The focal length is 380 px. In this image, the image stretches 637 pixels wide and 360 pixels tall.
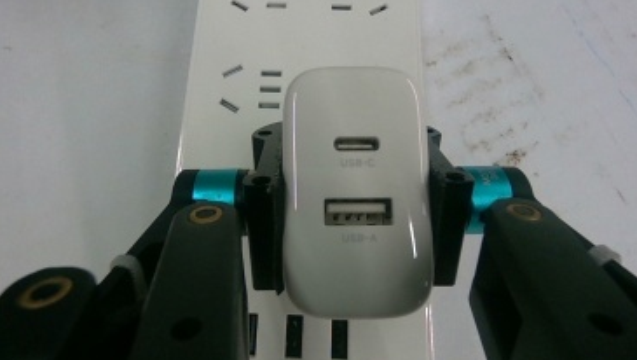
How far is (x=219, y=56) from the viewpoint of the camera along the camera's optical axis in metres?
0.140

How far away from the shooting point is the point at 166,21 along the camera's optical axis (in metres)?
0.176

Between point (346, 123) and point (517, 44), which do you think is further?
point (517, 44)

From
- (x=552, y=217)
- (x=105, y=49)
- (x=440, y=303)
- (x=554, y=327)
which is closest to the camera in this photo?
(x=554, y=327)

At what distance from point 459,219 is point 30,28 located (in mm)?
206

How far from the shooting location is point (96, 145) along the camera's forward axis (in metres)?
0.162

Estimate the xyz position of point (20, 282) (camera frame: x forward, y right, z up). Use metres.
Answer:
(0.056, -0.045, -0.015)

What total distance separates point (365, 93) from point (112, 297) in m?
0.069

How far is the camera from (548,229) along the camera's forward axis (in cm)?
7.0

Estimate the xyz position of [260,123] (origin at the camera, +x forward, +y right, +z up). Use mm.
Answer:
(134, -20, 20)

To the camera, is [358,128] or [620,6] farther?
[620,6]

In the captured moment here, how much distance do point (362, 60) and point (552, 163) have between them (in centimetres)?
9.4

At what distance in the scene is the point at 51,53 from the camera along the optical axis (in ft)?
0.563

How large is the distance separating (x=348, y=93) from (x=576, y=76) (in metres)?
0.139

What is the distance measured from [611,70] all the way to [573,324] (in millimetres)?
173

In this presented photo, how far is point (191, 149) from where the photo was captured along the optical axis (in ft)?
0.429

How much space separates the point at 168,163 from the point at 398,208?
111mm

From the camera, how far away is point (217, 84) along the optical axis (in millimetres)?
137

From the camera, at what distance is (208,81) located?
0.450ft

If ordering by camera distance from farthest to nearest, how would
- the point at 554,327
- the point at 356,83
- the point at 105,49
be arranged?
1. the point at 105,49
2. the point at 356,83
3. the point at 554,327

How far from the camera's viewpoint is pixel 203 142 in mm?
131

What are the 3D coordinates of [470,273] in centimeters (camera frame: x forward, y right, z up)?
(14.9, 5.9, -3.6)

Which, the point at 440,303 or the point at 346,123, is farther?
the point at 440,303
